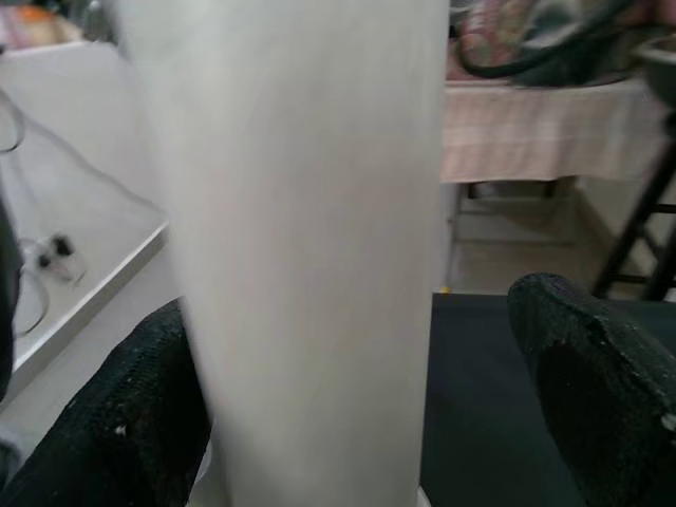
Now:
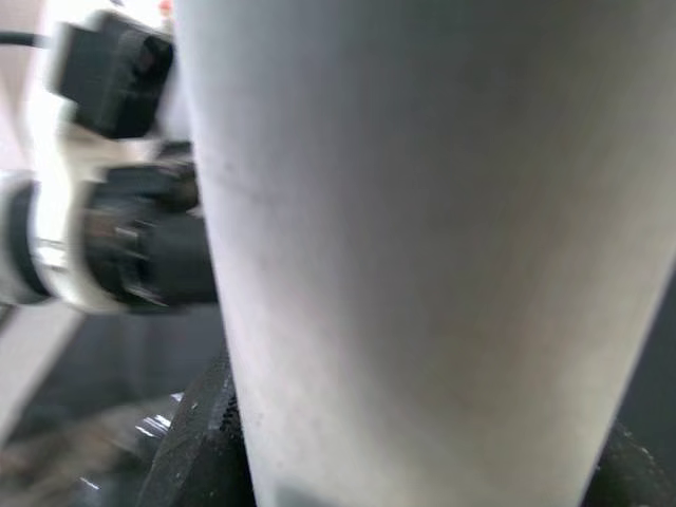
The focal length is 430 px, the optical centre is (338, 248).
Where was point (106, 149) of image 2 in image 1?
out of view
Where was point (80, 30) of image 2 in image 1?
out of view
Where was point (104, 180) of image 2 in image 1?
out of view
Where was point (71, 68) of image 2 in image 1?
out of view
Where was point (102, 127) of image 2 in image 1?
out of view
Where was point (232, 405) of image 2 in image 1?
on the gripper
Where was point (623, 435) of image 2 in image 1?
on the gripper
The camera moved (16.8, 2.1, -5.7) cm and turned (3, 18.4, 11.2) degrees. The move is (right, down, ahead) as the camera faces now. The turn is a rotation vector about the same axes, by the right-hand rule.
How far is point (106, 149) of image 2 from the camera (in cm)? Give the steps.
In image 1: out of view, so can't triangulate
Estimated depth ≈ 16.4 cm
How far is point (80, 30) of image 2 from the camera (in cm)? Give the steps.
In image 1: out of view, so can't triangulate
Estimated depth ≈ 14.3 cm
